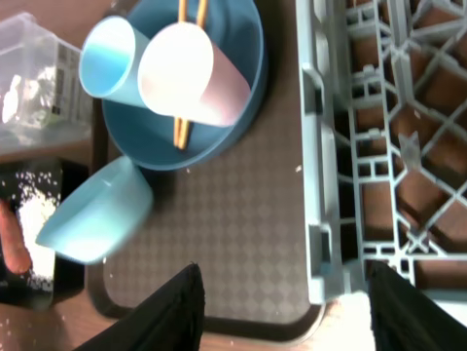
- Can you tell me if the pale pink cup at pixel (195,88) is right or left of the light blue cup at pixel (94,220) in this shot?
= right
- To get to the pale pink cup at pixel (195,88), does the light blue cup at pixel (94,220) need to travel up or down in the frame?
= up
